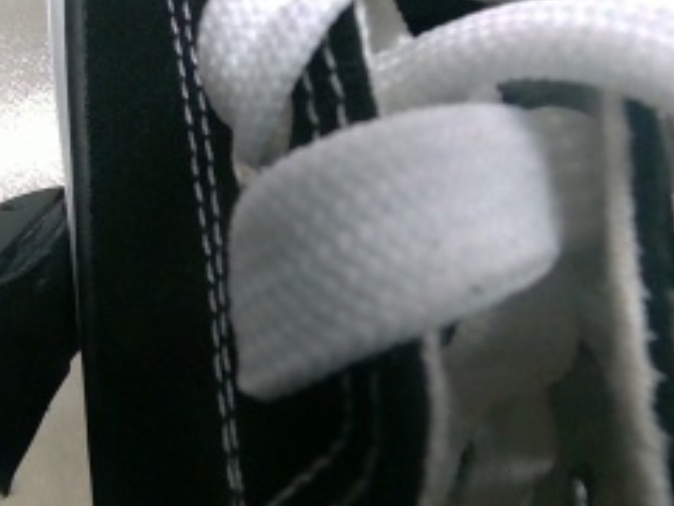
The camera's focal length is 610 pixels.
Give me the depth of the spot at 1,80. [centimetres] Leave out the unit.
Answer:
29.7
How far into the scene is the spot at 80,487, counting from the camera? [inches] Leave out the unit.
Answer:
12.2
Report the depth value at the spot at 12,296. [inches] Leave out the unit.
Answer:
2.9
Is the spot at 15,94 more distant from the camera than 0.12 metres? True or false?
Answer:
True
